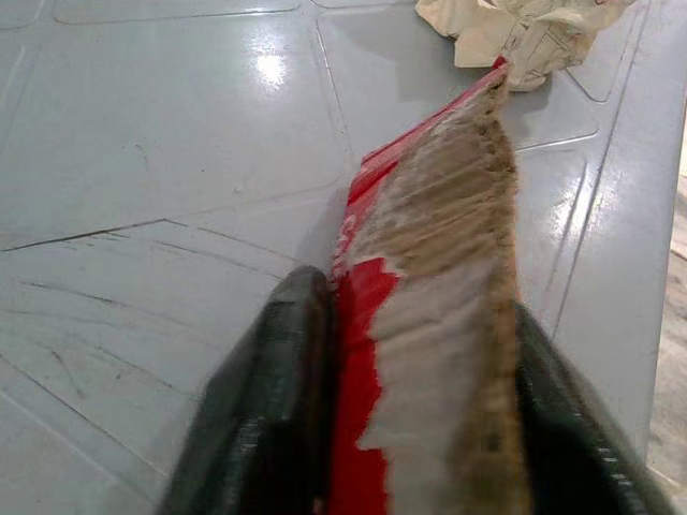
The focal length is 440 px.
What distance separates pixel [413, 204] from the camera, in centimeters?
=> 8.9cm.
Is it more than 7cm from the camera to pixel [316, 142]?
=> Yes.
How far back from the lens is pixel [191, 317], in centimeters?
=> 10.3cm.
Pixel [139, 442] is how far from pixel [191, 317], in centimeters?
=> 2.8cm.
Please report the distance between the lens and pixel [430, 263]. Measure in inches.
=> 3.0in.
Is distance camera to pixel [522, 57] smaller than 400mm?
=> Yes.
